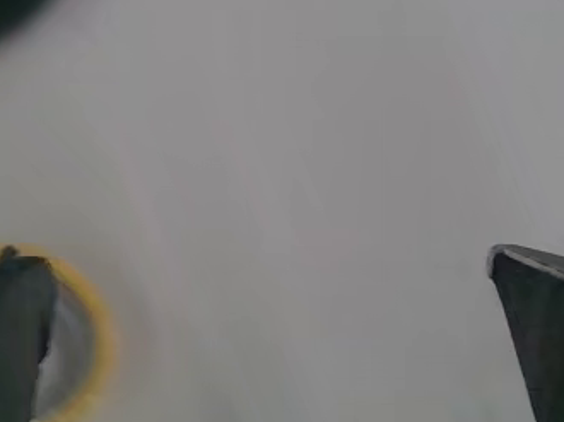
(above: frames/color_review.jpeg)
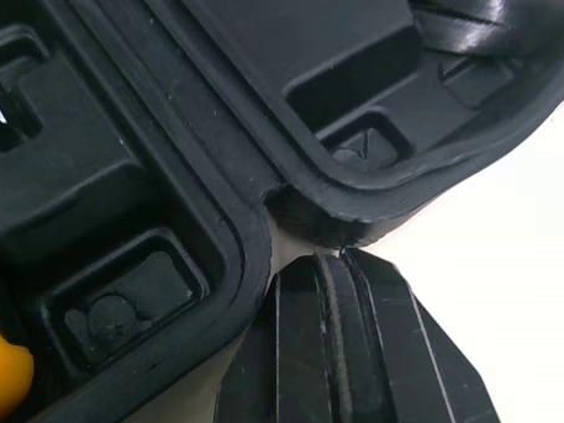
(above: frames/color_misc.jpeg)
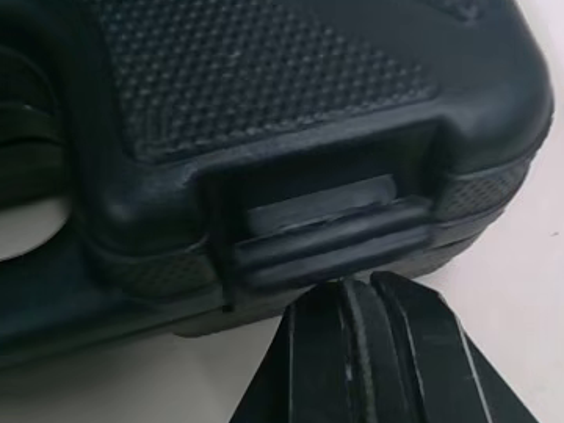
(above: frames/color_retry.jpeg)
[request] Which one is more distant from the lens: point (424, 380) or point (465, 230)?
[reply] point (465, 230)
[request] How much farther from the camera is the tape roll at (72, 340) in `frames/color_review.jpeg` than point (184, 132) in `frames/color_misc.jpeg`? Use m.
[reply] 0.062 metres
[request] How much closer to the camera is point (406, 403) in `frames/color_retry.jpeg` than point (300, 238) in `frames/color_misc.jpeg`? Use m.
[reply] 0.039 metres
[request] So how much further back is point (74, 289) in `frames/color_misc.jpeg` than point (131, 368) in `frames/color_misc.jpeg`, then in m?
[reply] around 0.025 metres
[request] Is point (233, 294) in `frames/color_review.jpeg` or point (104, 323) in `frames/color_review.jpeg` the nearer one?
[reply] point (104, 323) in `frames/color_review.jpeg`
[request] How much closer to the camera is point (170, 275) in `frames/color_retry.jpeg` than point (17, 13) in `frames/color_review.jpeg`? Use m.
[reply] 0.090 metres
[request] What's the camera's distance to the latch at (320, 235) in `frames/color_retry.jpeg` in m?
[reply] around 0.092 metres
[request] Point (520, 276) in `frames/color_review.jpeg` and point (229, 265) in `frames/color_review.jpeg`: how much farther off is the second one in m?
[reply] around 0.091 metres
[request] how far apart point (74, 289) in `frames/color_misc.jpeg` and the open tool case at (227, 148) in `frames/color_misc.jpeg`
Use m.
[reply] around 0.042 metres
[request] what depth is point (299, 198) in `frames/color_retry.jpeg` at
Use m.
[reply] around 0.089 metres
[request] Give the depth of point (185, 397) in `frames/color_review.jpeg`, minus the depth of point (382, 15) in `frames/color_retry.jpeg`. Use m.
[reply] 0.079 metres
